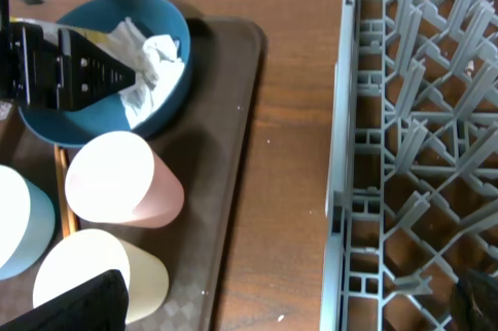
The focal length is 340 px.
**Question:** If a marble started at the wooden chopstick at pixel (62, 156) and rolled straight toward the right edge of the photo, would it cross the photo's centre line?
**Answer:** yes

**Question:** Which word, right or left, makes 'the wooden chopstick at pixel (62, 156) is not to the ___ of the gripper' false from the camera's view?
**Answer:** left

